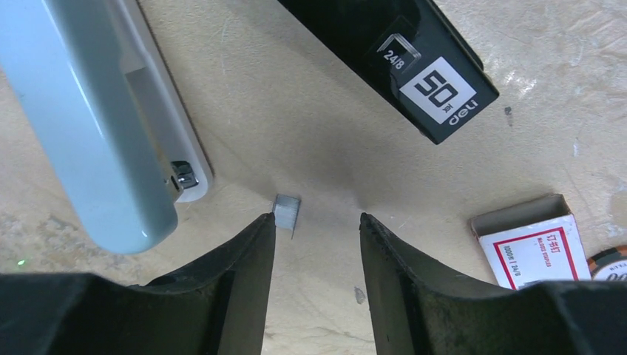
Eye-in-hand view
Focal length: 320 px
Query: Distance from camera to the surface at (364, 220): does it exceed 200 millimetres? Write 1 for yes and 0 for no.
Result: 0
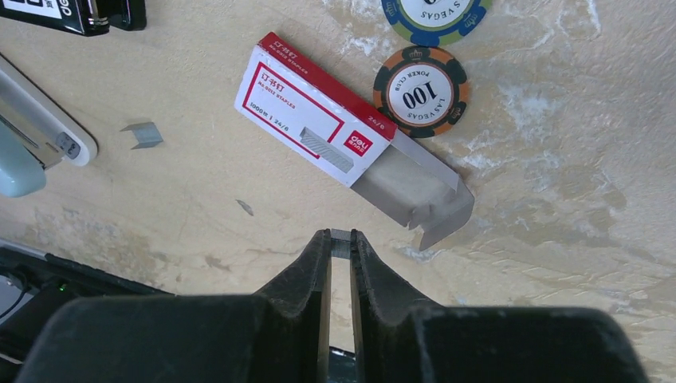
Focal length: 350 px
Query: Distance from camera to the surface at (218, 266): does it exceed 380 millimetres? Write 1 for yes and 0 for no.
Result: 0
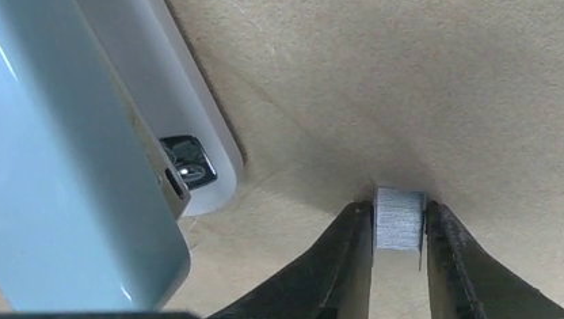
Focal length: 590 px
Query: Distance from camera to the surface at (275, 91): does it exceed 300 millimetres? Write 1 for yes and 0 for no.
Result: 0
